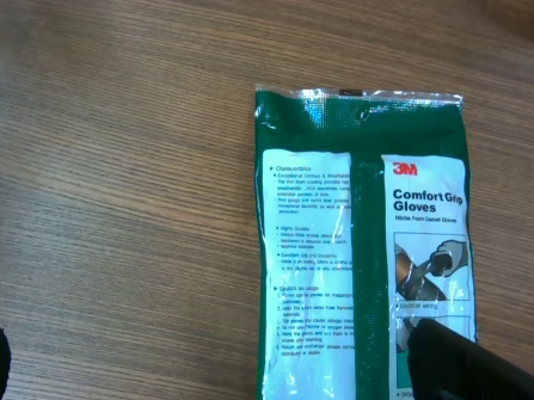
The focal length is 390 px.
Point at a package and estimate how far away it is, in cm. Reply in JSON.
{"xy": [362, 176], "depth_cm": 23.1}
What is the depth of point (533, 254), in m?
0.245
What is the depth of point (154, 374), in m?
0.222
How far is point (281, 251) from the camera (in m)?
0.222
